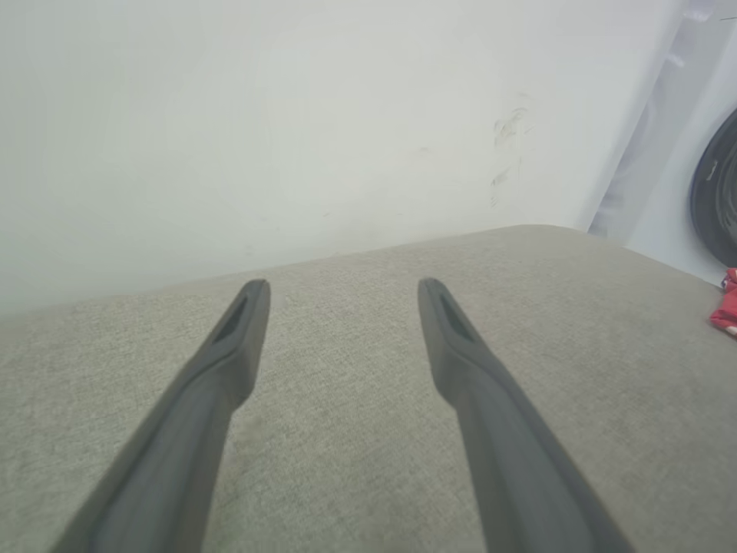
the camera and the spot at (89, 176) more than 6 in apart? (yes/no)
yes
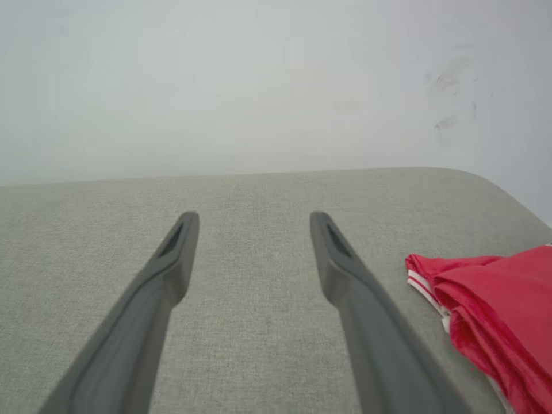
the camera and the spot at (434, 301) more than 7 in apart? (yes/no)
yes
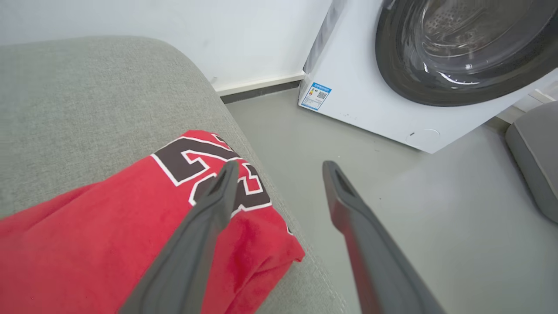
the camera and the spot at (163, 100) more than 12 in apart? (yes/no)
no
